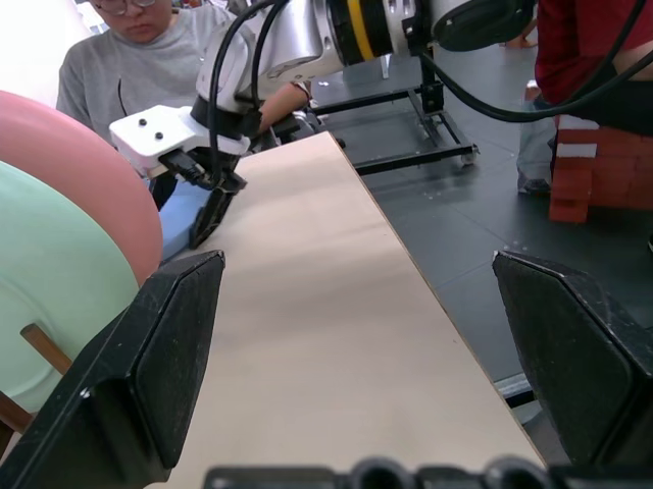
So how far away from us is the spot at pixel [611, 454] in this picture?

I'd say 6.5 centimeters.

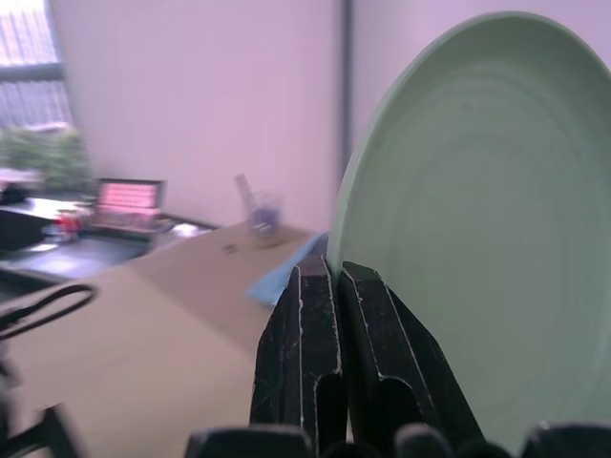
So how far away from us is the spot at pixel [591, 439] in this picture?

I'd say 4.9 centimeters.

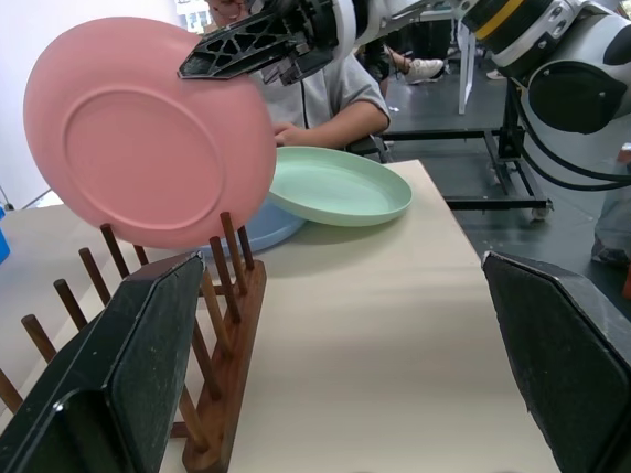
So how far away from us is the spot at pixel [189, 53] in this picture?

I'd say 28.7 centimeters.

